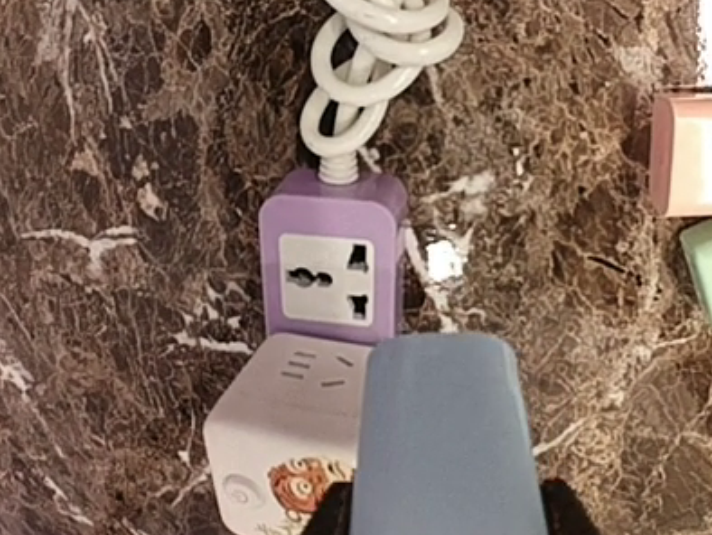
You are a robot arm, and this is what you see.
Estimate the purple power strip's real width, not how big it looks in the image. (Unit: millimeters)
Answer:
49 mm
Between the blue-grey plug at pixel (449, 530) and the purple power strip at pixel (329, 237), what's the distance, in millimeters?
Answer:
148 mm
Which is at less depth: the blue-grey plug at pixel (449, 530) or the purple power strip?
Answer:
the blue-grey plug
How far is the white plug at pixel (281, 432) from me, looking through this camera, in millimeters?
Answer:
166 mm
